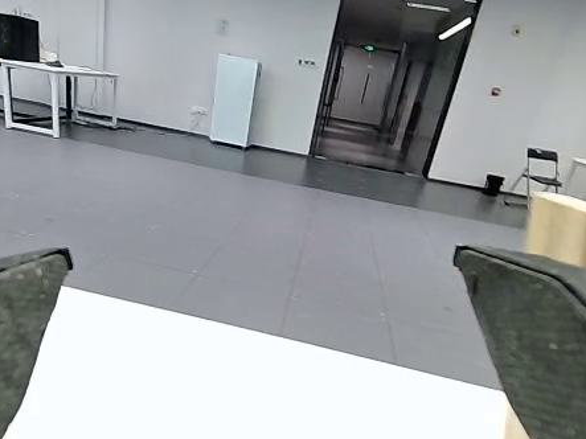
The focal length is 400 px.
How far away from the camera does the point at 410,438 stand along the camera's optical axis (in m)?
0.334

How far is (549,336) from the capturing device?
66 mm

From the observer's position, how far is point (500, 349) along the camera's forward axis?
0.263ft

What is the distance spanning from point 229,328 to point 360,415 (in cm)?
16.6

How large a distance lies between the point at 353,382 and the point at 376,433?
0.060m

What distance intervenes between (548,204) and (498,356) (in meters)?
0.117

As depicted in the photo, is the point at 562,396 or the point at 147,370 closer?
the point at 562,396

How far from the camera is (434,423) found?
0.357 metres

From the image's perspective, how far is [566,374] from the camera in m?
0.063

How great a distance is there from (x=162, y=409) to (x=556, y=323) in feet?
1.067

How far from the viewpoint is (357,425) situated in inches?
13.33

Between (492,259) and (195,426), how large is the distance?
0.980ft

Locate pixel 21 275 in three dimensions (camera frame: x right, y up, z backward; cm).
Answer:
(-5.3, -1.1, -7.7)

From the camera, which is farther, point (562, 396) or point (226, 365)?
point (226, 365)

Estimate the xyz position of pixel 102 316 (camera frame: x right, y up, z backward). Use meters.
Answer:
(-0.202, -0.103, -0.417)

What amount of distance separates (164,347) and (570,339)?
1.261 feet

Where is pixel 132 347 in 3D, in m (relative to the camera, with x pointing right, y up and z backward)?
(-0.156, -0.125, -0.381)

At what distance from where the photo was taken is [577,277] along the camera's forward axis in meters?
0.068

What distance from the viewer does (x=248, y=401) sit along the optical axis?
13.46 inches

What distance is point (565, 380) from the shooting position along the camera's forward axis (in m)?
0.063
